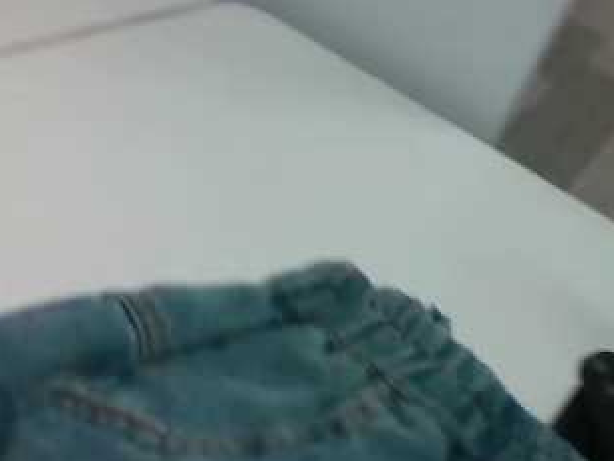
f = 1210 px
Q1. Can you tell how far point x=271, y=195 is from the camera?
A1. Point x=271, y=195 sits about 22.9 in away.

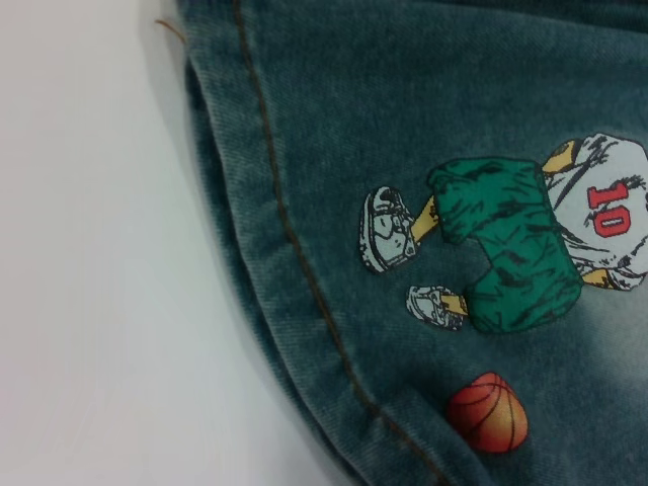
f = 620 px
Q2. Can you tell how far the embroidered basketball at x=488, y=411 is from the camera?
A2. The embroidered basketball at x=488, y=411 sits about 7.5 in away.

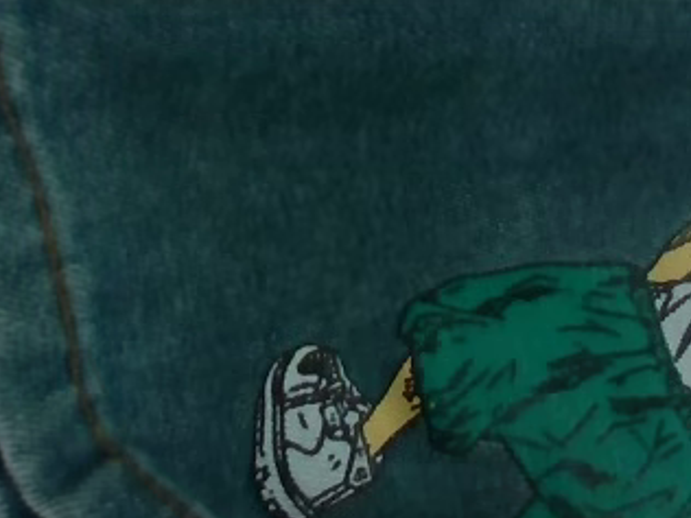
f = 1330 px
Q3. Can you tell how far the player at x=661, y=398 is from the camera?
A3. The player at x=661, y=398 sits about 9.2 in away.

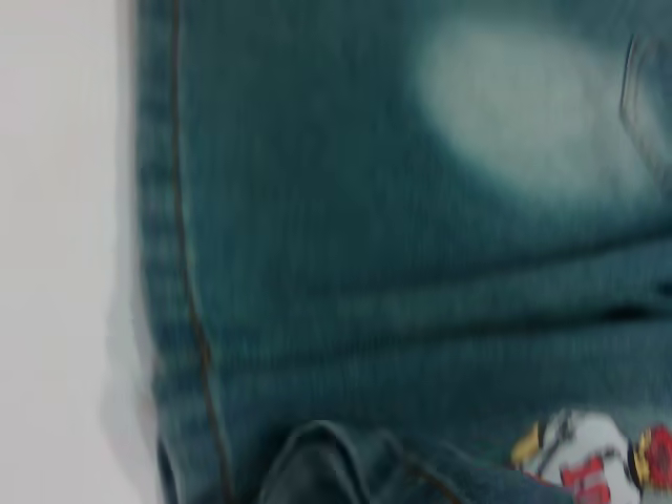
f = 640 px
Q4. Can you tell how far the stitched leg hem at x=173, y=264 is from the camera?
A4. The stitched leg hem at x=173, y=264 sits about 8.4 in away.

